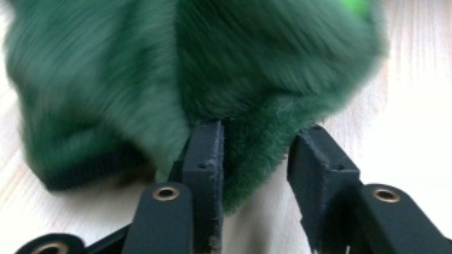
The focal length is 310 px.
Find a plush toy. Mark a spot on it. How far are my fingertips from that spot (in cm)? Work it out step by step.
Where the fingertips would meet: pixel (256, 146), depth ≈ 11.4 cm
Plush toy: pixel (161, 43), depth ≈ 9.4 cm
Ahead = object depth - fingertip depth = 9.4 - 11.4 = -2.0 cm
Right of the fingertips ≈ -3.0 cm
Down from the fingertips ≈ -3.2 cm
Total distance = sqrt(ahead^2 + right^2 + down^2) = sqrt((-2.0)^2 + (-3.0)^2 + (-3.2)^2) = 4.8 cm
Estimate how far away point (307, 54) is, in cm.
8.5
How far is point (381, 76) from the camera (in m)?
0.172
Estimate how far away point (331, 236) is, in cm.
7.7
